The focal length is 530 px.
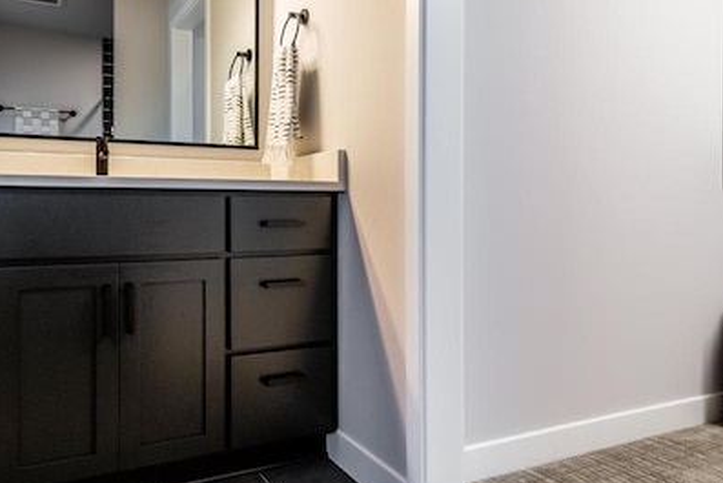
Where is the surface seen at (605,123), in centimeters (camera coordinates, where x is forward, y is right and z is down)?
(193, 82, -41)

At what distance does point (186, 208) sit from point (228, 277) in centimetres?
24

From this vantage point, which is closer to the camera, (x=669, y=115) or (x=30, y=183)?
(x=30, y=183)

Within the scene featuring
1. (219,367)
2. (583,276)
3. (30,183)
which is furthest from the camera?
(583,276)

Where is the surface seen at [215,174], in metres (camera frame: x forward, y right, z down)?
(2.05, -0.58, -0.27)

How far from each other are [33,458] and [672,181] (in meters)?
2.27

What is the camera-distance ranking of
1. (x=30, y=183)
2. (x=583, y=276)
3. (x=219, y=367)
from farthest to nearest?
1. (x=583, y=276)
2. (x=219, y=367)
3. (x=30, y=183)

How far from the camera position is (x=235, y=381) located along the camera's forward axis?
5.19 ft

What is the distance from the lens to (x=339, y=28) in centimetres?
169

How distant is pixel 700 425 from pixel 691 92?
49.4 inches

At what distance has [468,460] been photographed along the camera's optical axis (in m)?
1.73

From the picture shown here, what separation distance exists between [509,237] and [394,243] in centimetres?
45

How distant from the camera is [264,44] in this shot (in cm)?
213

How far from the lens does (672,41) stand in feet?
6.83

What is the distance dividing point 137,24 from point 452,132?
1.32m

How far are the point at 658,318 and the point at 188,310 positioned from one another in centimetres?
169

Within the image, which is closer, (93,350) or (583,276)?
(93,350)

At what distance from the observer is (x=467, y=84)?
1.61 metres

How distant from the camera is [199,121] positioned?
2.01 m

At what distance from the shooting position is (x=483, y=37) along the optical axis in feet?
5.37

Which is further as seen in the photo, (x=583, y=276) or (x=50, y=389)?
(x=583, y=276)

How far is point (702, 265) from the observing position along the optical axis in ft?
7.40

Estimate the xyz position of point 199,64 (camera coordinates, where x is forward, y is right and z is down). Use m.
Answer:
(2.02, -0.65, -0.71)
